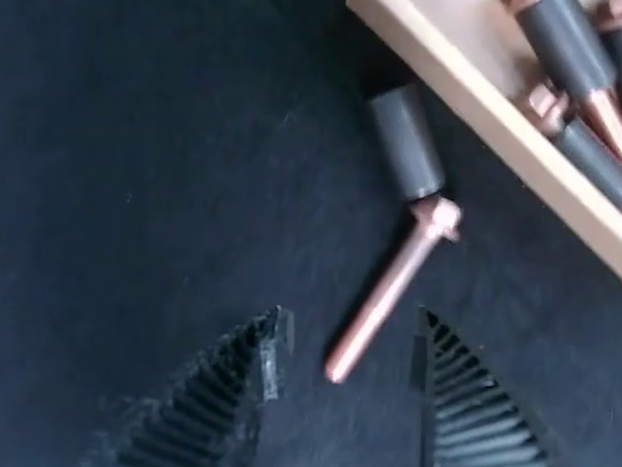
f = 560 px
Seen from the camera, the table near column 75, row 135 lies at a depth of 19.8 centimetres.
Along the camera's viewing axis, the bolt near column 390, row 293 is 20.3 centimetres out.
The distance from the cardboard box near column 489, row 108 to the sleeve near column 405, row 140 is 3.8 centimetres.
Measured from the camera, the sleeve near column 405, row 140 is 18.9 centimetres away.
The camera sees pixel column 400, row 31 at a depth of 16.0 centimetres.
